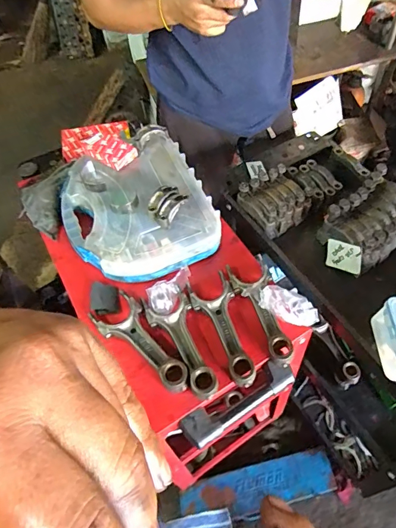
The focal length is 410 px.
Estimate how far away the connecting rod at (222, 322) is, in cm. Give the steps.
Edge pixels: (192, 291), (240, 387)
Actual size ≈ 18.7 cm
Size in pixels = √((240 - 192)² + (387 - 291)²) = 107 px
Distance = focal length · actual size / size in pixels = 410 · 18.7 / 107 = 71.7 cm
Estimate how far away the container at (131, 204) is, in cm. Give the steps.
Edge pixels: (70, 242), (200, 182)
Actual size ≈ 29.2 cm
Size in pixels = √((200 - 70)² + (242 - 182)²) = 143 px
Distance = focal length · actual size / size in pixels = 410 · 29.2 / 143 = 83.7 cm
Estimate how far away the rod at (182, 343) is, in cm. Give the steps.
Edge pixels: (180, 296), (215, 393)
Actual size ≈ 17.4 cm
Size in pixels = √((215 - 180)² + (393 - 296)²) = 103 px
Distance = focal length · actual size / size in pixels = 410 · 17.4 / 103 = 69.3 cm
